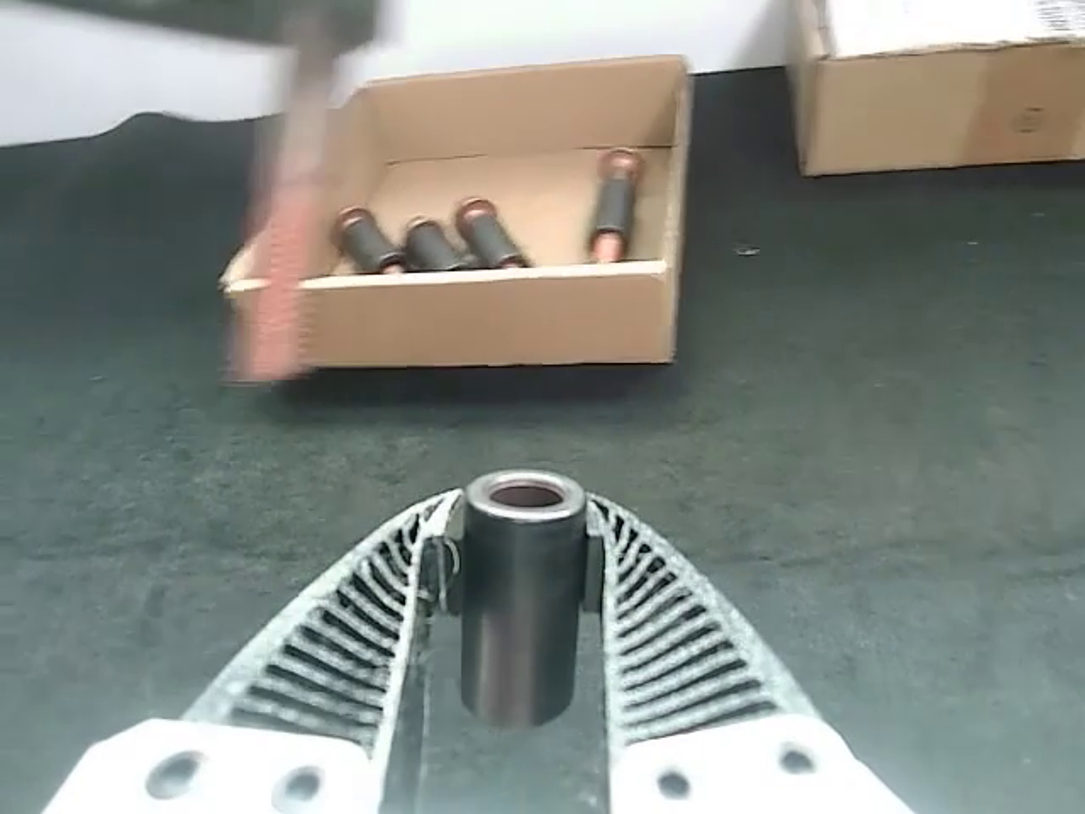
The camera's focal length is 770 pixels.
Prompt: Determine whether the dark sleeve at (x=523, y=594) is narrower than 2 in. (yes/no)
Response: Yes

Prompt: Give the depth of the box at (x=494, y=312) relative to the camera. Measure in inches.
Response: 10.3 in

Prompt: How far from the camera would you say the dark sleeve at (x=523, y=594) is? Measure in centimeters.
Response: 11.5 cm

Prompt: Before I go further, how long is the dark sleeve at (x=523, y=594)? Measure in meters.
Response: 0.040 m

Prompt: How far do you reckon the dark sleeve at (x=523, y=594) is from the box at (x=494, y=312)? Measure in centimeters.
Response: 15.9 cm

